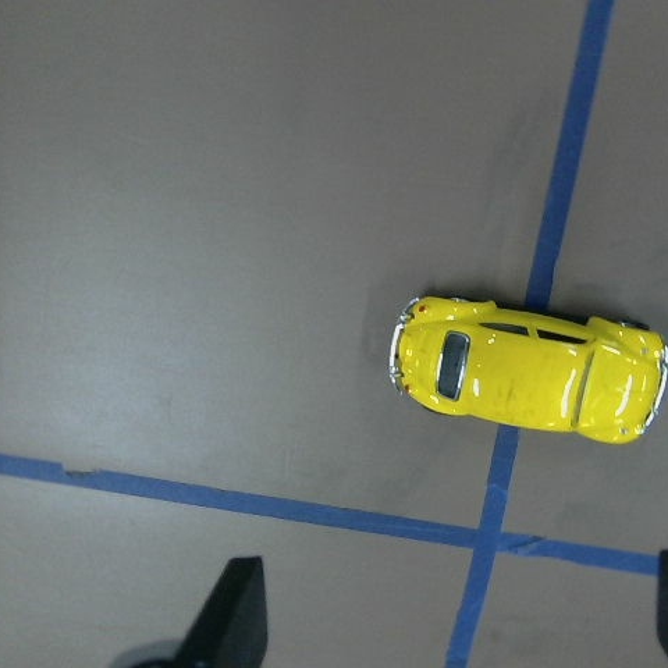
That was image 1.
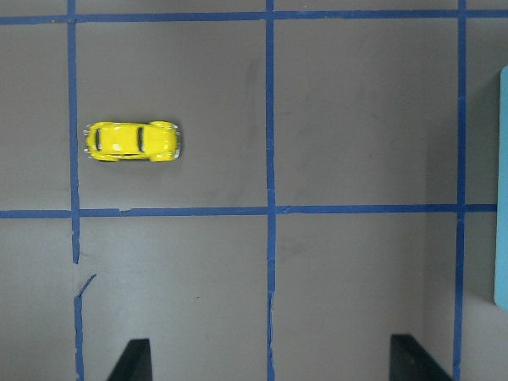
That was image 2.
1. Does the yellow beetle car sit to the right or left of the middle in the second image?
Left.
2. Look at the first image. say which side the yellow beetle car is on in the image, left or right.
Right.
